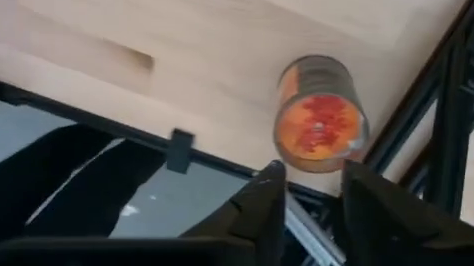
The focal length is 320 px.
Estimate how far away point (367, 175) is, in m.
0.089
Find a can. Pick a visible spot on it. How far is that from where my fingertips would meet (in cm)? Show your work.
Where the fingertips would meet: pixel (312, 172), depth ≈ 10.9 cm
Can: pixel (320, 136), depth ≈ 28.0 cm
Forward = object depth - fingertip depth = 28.0 - 10.9 = 17.1 cm
Right of the fingertips ≈ 2.3 cm
Down from the fingertips ≈ -0.2 cm
Straight-line distance = √(forward² + right² + down²) = √(17.1² + 2.3² + (-0.2)²) = 17.3 cm
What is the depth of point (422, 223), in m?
0.063
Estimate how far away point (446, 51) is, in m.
0.298
